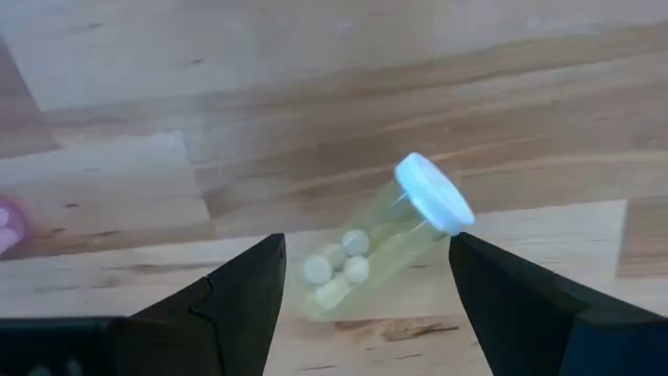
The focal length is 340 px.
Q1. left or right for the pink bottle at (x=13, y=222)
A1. left

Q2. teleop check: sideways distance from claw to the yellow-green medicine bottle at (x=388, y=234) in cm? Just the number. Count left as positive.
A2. -0.6

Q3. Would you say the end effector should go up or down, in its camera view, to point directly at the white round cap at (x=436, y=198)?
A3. up

